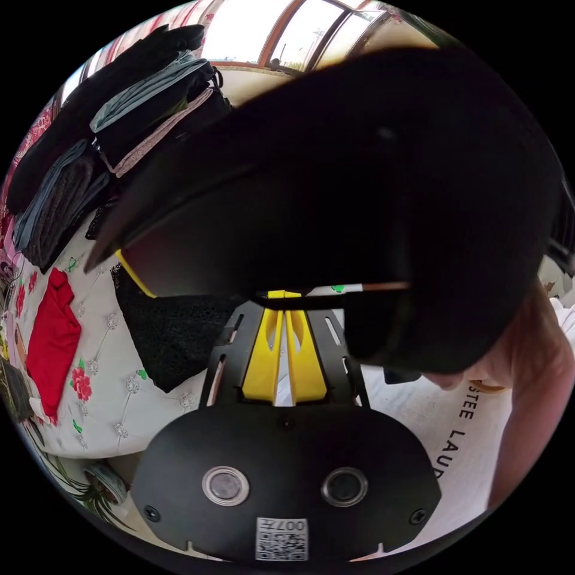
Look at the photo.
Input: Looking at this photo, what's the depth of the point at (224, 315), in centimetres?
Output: approximately 31.4 cm
